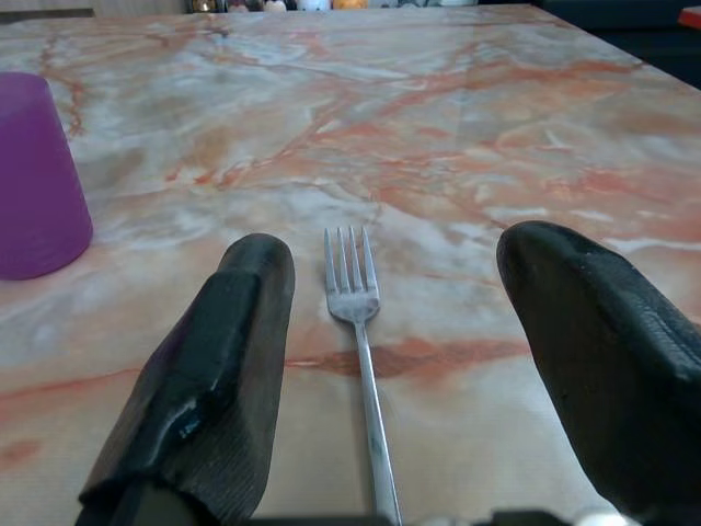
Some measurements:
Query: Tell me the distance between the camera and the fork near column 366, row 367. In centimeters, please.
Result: 16.9
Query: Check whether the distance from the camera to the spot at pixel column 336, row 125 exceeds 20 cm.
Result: yes
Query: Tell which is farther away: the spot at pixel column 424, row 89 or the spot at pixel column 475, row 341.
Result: spot at pixel column 424, row 89
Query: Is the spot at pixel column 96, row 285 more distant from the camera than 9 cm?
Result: yes
